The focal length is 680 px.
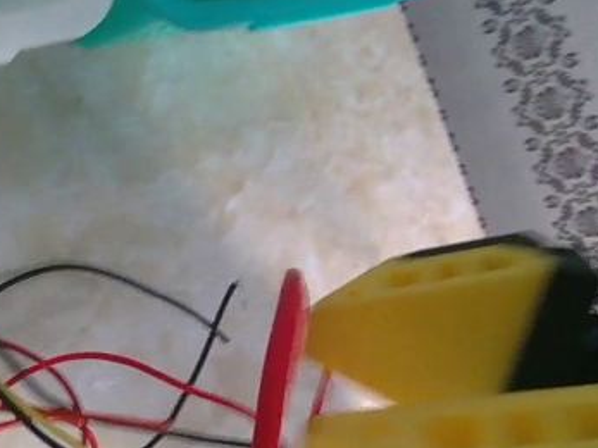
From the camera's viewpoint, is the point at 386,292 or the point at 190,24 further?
the point at 190,24

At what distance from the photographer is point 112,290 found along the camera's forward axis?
0.355m

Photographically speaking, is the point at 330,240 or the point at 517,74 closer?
the point at 330,240

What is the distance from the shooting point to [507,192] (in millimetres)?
720

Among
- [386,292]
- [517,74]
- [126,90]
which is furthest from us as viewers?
[517,74]

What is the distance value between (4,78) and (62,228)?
8.1cm

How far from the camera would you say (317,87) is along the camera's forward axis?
53.6cm

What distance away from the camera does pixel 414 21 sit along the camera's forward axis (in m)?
0.730

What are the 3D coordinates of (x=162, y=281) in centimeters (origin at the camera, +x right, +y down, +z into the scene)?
(-7.7, 3.3, 38.0)

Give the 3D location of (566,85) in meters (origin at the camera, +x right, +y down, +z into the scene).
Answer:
(0.244, -0.125, 0.662)

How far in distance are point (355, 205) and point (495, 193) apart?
252mm

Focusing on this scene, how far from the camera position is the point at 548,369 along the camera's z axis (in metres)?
0.180

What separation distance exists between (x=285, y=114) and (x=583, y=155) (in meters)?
0.324

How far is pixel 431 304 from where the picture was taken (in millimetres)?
174

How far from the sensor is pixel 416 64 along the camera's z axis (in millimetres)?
654

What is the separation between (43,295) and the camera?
0.326 metres

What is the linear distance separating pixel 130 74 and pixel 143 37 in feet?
0.075

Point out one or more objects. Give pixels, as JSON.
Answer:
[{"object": "red cable", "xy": [281, 383]}]
